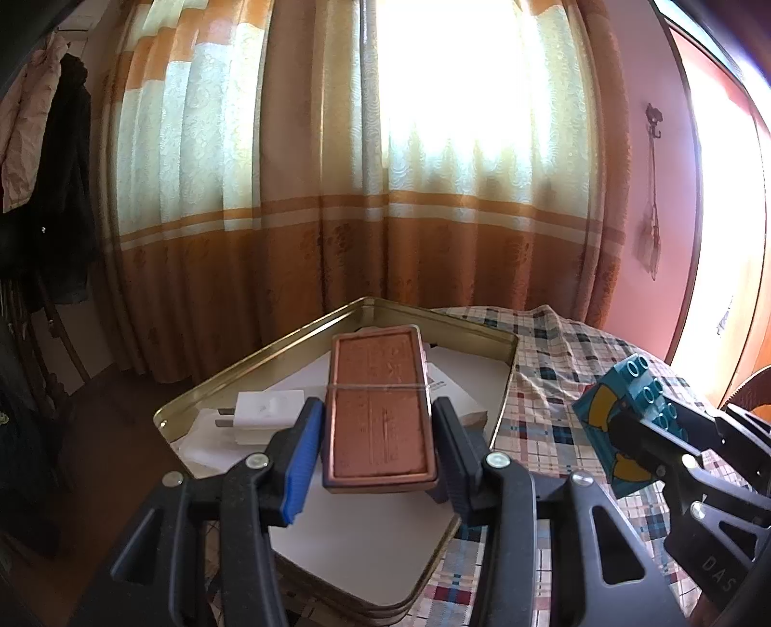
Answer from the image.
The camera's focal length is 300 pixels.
Prompt: What's the grasp width for the flat copper-red tin? No need to be exact.
Response: approximately 40 millimeters

Prompt: Find the depth of the flat copper-red tin. No need to be exact.
Response: approximately 111 millimeters

Prompt: Depth to the white plug adapter, please. No need to be exact.
Response: approximately 168 millimeters

Prompt: How far into the scene is the open gold metal box, counting from the camera? No need to be exact.
Response: approximately 251 millimeters

